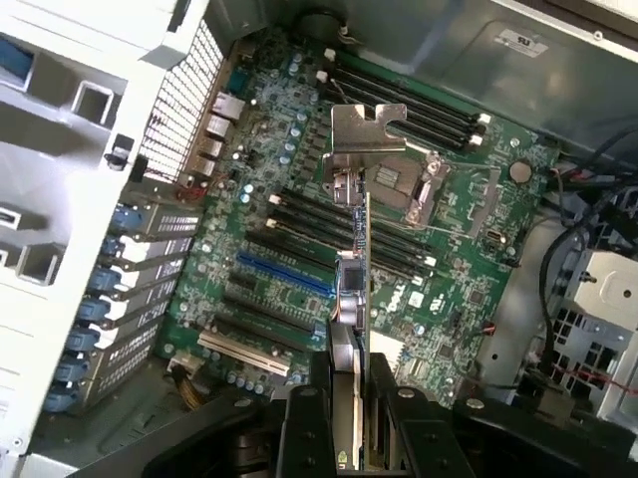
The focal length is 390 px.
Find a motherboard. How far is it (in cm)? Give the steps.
Pixel: (455, 199)
Edge pixels: (208, 189), (501, 296)
Size in pixels = √((501 - 208)² + (296 - 189)²) = 312 px
Physical size ≈ 28.8 cm
Distance = focal length × physical size / size in pixels = 390 × 28.8 / 312 = 36.0 cm
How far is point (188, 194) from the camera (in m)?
0.330
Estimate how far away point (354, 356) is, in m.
0.135
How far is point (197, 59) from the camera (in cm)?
26.5
